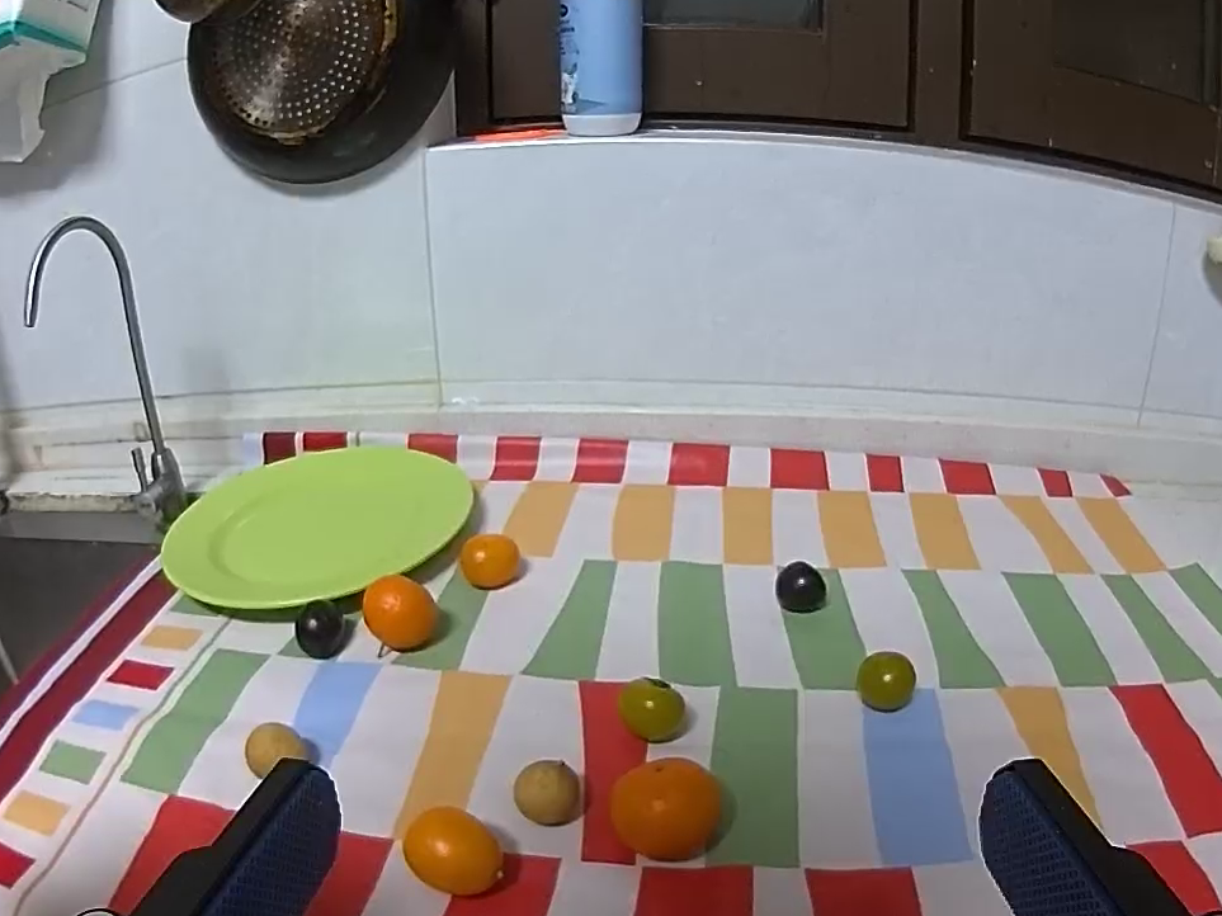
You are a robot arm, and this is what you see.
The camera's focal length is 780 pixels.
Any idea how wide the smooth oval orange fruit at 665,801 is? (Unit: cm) Around 4.1 centimeters.
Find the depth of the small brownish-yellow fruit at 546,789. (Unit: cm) Around 28.5 centimeters.
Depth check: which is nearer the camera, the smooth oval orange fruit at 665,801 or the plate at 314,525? The smooth oval orange fruit.
